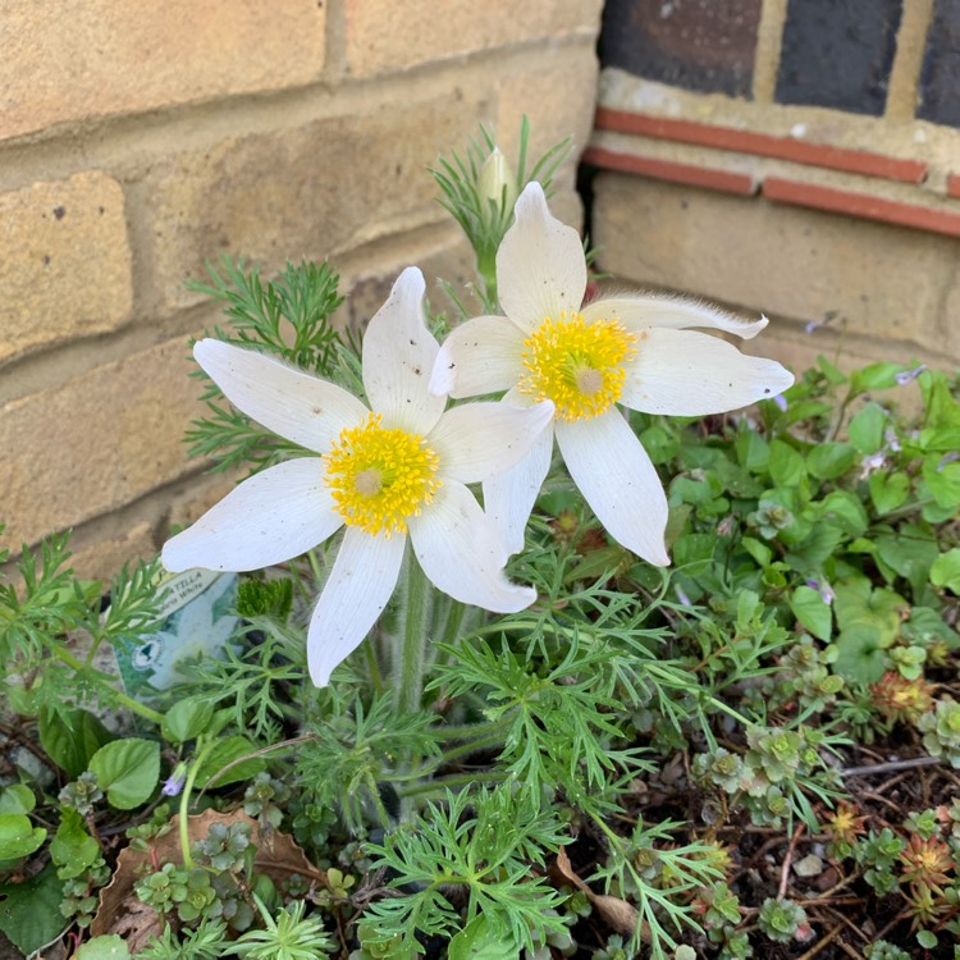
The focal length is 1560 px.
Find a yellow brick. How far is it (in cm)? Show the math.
Position in the image: (302, 190)
Edges: (154, 238), (484, 113)
Apparent size = √((484 − 154)² + (238 − 113)²) = 353 px
Actual size ≈ 15.1 cm
Depth = focal length × actual size ÷ apparent size = 1560 × 15.1 ÷ 353 = 66.7 cm
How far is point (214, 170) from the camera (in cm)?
62.3
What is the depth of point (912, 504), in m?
0.605
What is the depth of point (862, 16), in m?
0.724
